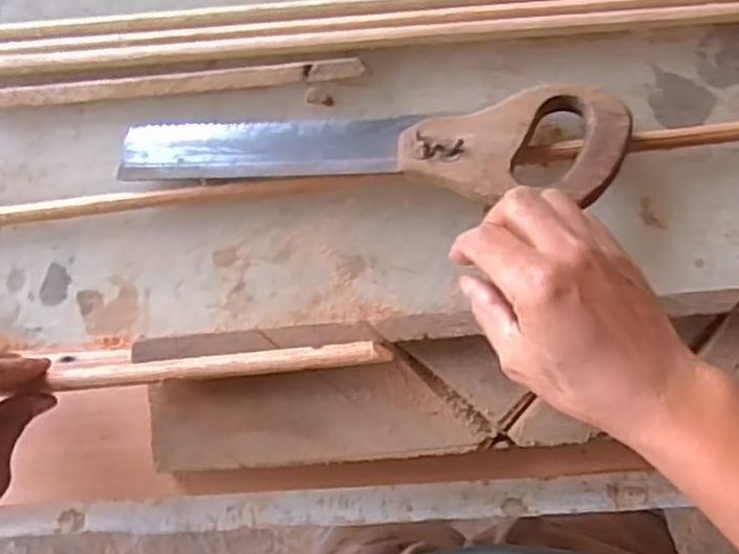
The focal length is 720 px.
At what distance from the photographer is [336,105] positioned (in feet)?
1.725

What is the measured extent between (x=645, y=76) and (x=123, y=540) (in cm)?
130.7

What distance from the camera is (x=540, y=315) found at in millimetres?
361

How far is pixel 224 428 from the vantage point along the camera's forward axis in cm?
48.2

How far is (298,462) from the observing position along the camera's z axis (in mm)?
472

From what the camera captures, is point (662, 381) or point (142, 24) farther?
point (142, 24)

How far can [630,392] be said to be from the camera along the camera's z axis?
354mm

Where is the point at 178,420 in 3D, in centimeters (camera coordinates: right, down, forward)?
(-12.5, 9.4, 48.4)

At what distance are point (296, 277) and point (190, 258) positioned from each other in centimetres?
8.0

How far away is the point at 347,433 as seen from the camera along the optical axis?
0.470 meters

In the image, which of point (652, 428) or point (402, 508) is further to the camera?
point (402, 508)

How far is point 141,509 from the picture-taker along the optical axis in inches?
21.30

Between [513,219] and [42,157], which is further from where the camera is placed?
[42,157]

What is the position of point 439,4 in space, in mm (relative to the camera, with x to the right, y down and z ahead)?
(51, -198, 516)

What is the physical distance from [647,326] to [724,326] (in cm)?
12.2

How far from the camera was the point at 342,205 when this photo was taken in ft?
1.729

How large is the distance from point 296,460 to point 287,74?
269mm

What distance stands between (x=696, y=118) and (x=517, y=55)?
0.453 ft

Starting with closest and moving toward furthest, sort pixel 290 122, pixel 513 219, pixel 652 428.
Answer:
1. pixel 652 428
2. pixel 513 219
3. pixel 290 122

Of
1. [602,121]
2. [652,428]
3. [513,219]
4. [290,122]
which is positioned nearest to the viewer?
[652,428]

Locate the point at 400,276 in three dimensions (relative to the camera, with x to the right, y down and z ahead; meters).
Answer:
(0.023, -0.001, 0.530)

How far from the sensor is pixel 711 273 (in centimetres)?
51.5

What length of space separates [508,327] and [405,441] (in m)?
0.116
